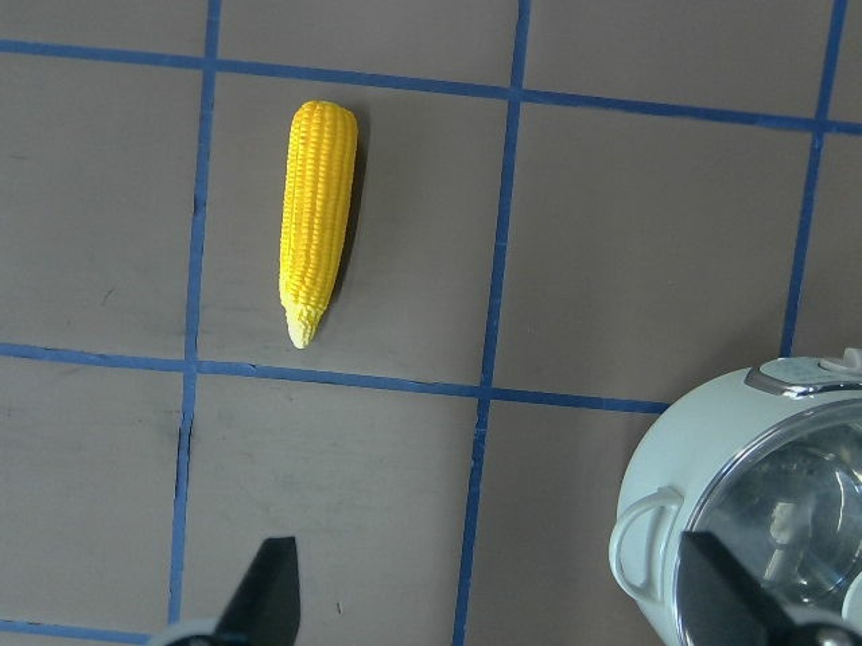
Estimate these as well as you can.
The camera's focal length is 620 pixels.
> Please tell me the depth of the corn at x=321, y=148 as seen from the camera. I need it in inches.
17.8 in
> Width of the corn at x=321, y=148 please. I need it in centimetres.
4.5 cm
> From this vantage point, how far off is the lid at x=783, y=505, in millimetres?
478 mm
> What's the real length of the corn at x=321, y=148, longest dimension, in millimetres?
184 mm
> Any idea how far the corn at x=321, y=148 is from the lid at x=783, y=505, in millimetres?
441 mm
